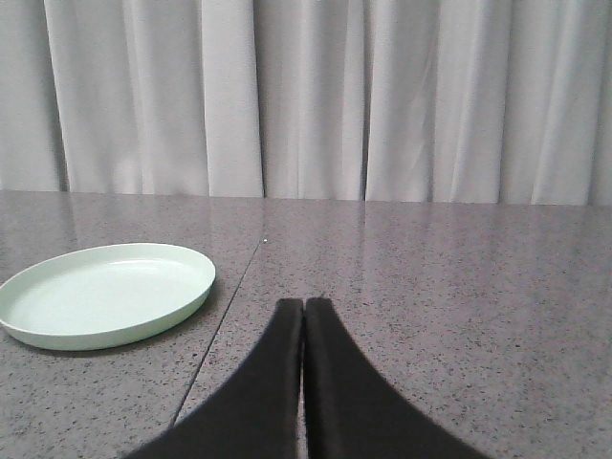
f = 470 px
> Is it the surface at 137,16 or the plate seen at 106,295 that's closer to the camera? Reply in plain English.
Should be the plate seen at 106,295.
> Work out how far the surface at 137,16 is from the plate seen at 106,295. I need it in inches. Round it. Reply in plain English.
roughly 18 inches
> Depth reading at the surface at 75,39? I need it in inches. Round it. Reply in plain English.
29 inches.
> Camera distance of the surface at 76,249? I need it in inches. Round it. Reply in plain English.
Roughly 22 inches.
